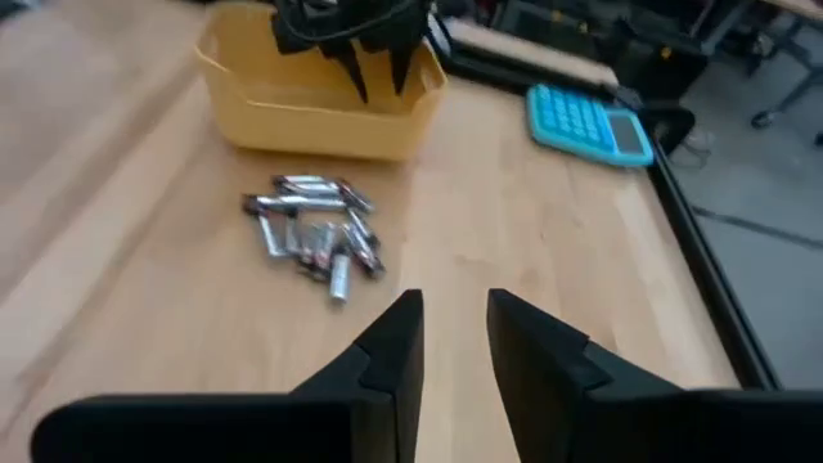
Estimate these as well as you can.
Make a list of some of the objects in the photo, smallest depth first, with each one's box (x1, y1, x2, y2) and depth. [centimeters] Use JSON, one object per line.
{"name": "silver battery", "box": [329, 246, 351, 304], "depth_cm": 30.4}
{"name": "silver battery", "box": [297, 225, 320, 273], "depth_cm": 31.2}
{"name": "silver battery", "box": [285, 210, 301, 256], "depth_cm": 32.3}
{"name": "silver battery", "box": [314, 222, 337, 280], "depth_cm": 32.7}
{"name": "silver battery", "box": [342, 224, 384, 279], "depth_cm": 32.8}
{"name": "silver battery", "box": [256, 195, 346, 212], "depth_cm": 33.2}
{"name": "silver battery", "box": [347, 207, 381, 248], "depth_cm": 35.0}
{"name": "silver battery", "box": [276, 183, 343, 199], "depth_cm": 35.1}
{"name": "silver battery", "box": [337, 179, 375, 213], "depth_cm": 36.3}
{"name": "blue calculator", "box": [526, 85, 655, 167], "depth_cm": 50.3}

